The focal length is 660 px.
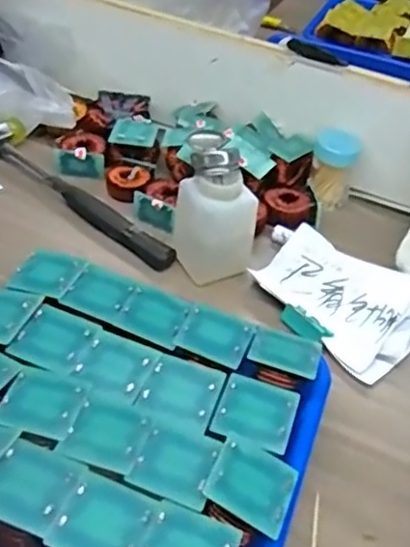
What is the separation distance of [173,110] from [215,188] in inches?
9.21

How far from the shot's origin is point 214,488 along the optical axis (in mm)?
378

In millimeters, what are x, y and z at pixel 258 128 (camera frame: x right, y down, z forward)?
(57, -157, 698)

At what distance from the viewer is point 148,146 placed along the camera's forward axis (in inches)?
26.26

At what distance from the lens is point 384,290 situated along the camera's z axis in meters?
0.556

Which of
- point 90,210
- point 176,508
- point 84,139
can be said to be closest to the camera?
point 176,508

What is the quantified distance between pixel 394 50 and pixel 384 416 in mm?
648

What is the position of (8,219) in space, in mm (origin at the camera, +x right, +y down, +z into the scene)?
(-187, -52, 632)

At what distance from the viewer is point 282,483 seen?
1.275 ft

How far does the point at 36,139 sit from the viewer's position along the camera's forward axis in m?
0.732

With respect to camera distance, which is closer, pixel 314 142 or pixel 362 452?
pixel 362 452

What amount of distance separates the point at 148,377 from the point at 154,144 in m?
0.317

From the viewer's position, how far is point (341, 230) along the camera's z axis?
2.228 feet

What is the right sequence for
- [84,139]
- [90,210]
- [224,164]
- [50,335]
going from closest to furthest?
[50,335] → [224,164] → [90,210] → [84,139]

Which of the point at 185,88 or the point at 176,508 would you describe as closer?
the point at 176,508

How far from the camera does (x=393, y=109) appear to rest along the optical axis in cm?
64.9

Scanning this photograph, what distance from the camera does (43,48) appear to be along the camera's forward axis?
75.9cm

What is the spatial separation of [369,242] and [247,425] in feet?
1.049

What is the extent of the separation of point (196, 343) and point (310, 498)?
0.123m

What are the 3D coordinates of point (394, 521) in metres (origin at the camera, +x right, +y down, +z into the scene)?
(0.121, 0.157, 0.434)

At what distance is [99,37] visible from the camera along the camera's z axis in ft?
2.437

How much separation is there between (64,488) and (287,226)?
34.4 centimetres
